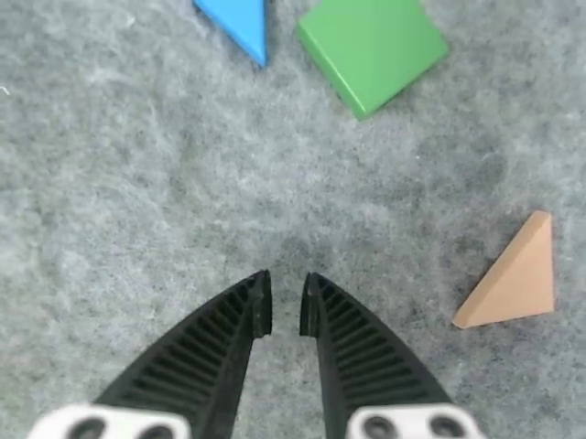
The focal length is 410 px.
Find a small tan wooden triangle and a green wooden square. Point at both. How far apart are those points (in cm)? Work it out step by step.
Small tan wooden triangle: pixel (513, 275), depth: about 13.8 cm
Green wooden square: pixel (371, 47), depth: about 12.7 cm
Gap in the image plane: about 8.7 cm
Depth gap = 13.8 - 12.7 = 1.1 cm
Distance = sqrt(gap in the image plane^2 + depth gap^2) = sqrt(8.7^2 + 1.1^2) = 8.8 cm
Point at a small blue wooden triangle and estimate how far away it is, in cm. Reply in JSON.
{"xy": [236, 18], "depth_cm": 12.3}
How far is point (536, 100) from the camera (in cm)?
14.3
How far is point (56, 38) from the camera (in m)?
0.124
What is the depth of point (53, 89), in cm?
12.6
